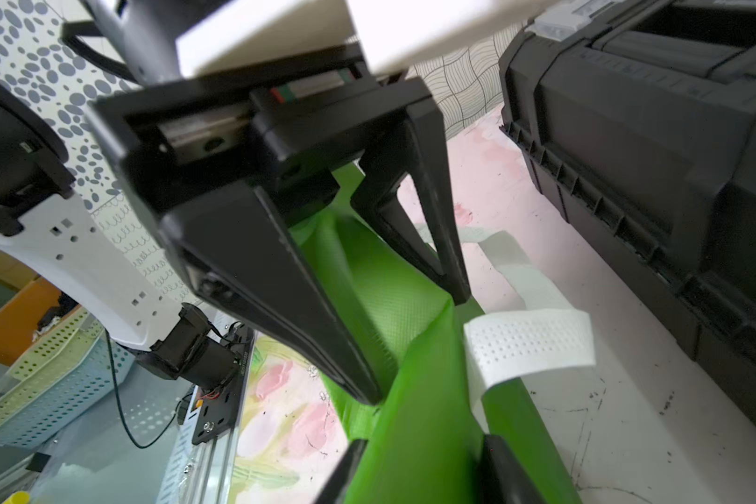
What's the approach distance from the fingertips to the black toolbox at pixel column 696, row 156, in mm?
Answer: 94 millimetres.
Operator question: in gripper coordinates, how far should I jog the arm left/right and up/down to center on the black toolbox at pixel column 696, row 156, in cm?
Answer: 12.8 centimetres to the right, 6.8 centimetres up.
